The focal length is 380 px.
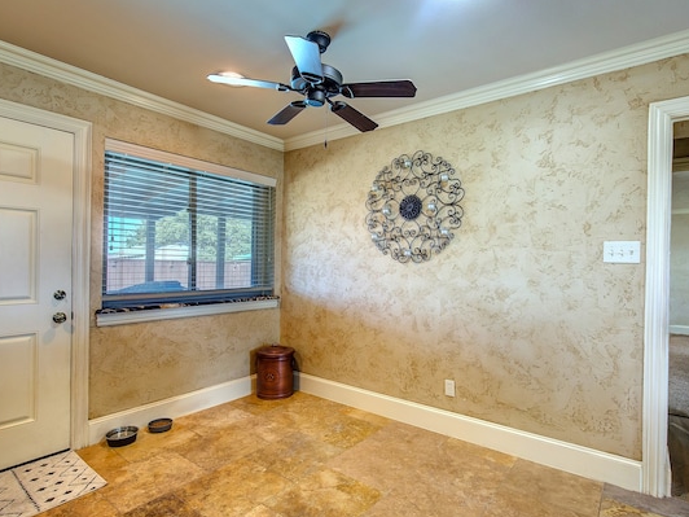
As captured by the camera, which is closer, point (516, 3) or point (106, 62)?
point (516, 3)

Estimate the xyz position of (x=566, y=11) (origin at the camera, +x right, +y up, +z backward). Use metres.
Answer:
(1.07, 1.18, -1.78)

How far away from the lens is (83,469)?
2287 millimetres

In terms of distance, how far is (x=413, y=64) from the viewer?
2.31 metres

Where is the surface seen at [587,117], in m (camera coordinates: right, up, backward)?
(1.48, 0.86, -2.25)

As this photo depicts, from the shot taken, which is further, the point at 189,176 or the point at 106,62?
the point at 189,176

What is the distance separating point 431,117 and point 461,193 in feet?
2.17

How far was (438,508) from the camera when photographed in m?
1.92

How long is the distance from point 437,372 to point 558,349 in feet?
2.88

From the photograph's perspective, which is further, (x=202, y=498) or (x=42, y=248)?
(x=42, y=248)

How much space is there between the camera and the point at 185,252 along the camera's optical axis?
3175mm

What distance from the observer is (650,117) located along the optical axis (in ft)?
6.72

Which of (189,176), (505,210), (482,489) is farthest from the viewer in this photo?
(189,176)

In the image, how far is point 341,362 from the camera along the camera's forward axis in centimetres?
342

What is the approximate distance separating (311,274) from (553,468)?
242 cm

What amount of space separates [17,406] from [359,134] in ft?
10.1

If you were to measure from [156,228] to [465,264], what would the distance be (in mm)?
2392

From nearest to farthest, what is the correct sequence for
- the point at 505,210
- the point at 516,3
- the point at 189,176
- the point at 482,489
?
1. the point at 516,3
2. the point at 482,489
3. the point at 505,210
4. the point at 189,176

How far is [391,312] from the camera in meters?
3.10

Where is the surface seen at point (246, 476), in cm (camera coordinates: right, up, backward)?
(-57, -129, -222)

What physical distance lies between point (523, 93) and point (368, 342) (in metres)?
2.21

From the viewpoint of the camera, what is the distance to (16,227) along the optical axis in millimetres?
2324

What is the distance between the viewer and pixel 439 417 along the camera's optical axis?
2801 millimetres
